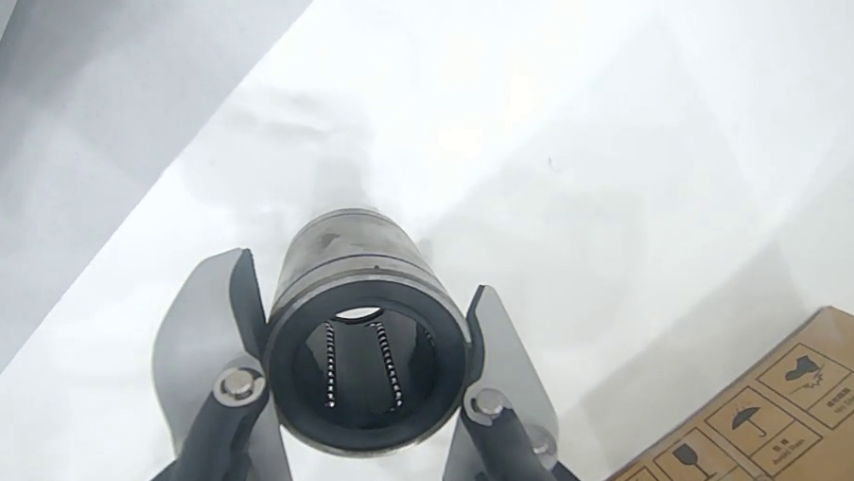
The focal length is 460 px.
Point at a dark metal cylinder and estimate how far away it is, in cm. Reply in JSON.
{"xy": [366, 353], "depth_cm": 13.1}
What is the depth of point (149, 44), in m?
0.640
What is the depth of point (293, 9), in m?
0.649
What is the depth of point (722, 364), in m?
0.259
